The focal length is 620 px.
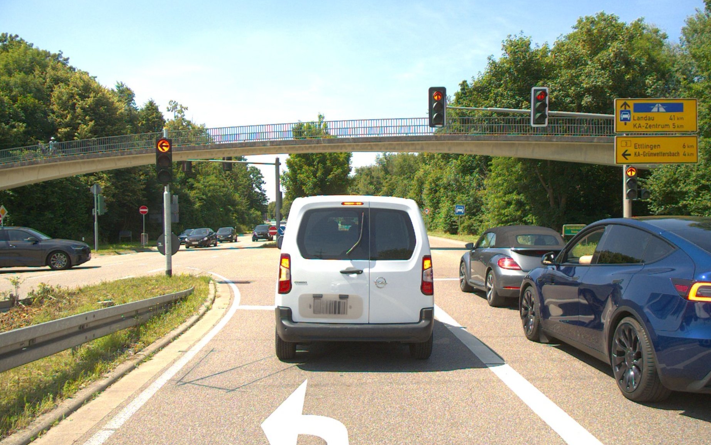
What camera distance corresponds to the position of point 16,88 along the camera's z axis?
56365 millimetres

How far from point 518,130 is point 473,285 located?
94.4 ft

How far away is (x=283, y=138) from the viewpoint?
38.3 metres

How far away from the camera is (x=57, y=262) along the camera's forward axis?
78.4 feet

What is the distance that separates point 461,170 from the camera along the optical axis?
5962 centimetres

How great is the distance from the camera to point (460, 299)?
41.7 feet

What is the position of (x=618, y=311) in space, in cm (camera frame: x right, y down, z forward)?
(242, 78, 573)

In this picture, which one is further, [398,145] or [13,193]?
[13,193]

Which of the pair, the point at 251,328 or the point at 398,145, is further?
the point at 398,145

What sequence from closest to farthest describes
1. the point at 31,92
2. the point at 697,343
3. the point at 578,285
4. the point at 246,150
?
the point at 697,343 < the point at 578,285 < the point at 246,150 < the point at 31,92

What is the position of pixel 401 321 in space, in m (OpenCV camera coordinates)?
(0.49, 0.99, 6.61)

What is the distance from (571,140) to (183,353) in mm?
30241

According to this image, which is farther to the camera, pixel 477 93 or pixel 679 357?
pixel 477 93

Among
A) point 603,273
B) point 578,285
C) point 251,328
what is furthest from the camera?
point 251,328

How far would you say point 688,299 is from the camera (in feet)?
16.3

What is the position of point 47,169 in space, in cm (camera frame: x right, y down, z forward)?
(-2158, -356, 4376)

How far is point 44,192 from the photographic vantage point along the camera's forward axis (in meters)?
50.9

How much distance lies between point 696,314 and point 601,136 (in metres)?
30.7

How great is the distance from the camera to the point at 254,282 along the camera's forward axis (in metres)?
16.1

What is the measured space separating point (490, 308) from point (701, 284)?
22.1 feet

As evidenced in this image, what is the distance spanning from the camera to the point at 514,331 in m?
9.03

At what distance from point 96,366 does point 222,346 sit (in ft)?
6.02

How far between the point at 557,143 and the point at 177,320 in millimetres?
29633
